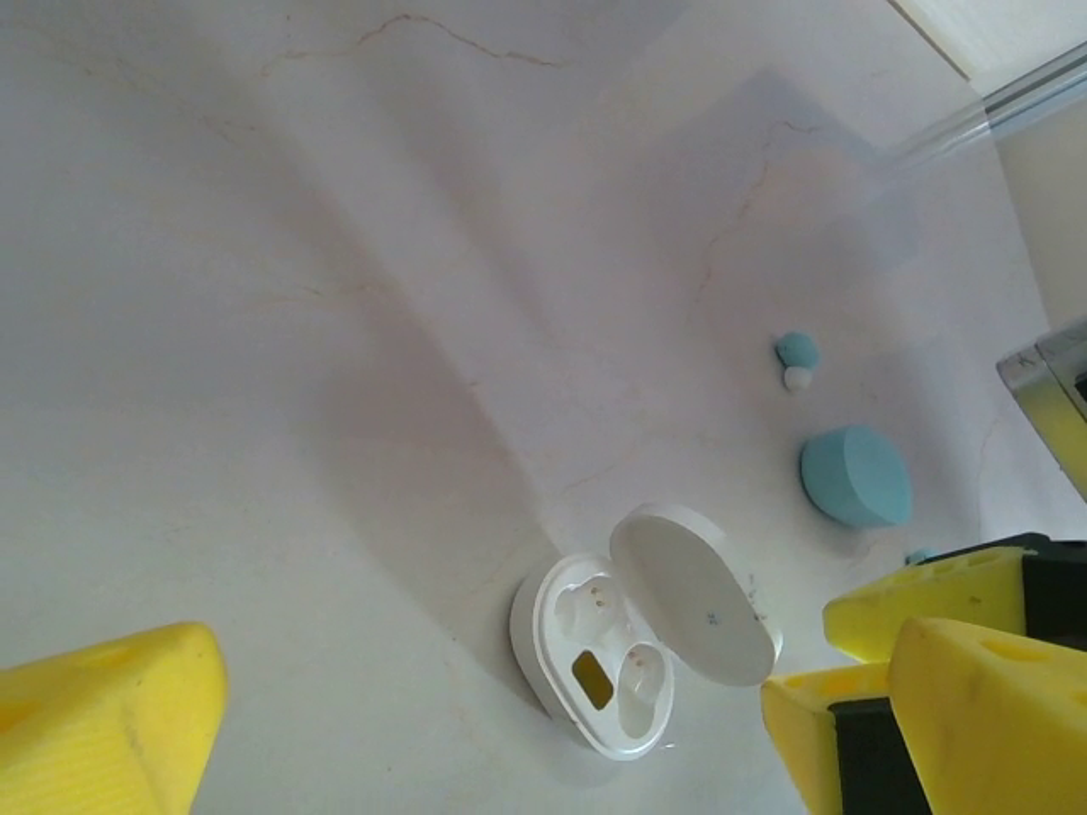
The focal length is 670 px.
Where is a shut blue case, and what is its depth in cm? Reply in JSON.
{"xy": [853, 477], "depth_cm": 28.3}
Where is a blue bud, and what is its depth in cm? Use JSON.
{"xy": [797, 352], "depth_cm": 30.9}
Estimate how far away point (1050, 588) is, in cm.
18.8
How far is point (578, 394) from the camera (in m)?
0.228
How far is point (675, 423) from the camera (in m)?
0.256
